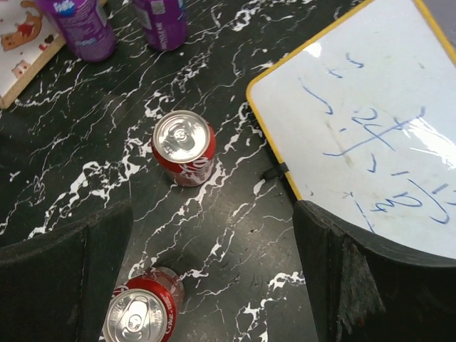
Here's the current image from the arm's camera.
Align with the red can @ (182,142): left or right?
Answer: That's left.
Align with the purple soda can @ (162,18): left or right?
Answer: That's left.
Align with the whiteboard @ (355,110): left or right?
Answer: That's right.
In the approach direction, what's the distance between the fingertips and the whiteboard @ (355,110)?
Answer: 0.176m more.
